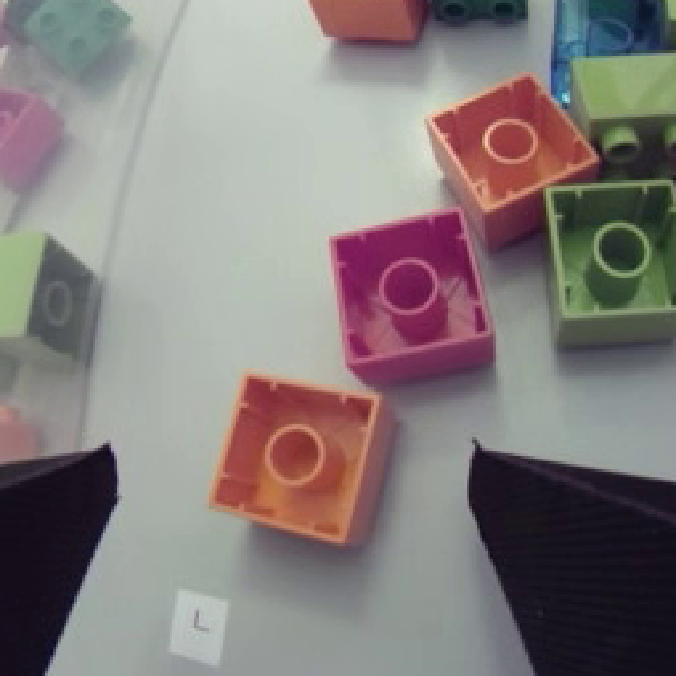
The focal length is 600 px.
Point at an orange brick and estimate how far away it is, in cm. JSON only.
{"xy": [300, 470], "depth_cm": 12.7}
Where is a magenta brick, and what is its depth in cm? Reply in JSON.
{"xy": [406, 277], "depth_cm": 13.0}
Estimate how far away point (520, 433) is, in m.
0.128
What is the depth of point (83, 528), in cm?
9.1
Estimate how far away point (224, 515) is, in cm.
14.5
